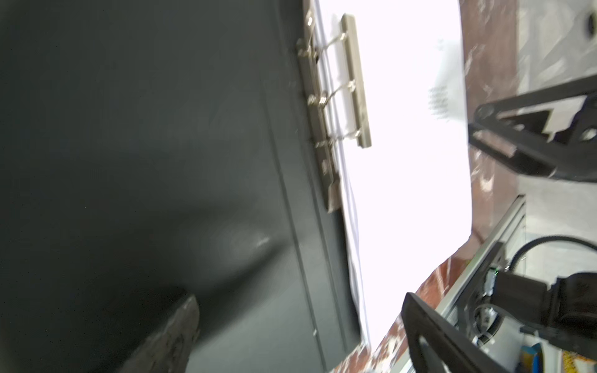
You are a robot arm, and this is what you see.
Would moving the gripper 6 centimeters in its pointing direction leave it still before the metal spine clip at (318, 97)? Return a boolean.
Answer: True
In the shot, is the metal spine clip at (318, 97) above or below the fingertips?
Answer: Above
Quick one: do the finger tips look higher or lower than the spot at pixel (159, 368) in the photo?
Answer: Higher
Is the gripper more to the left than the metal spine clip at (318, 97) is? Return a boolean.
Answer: True
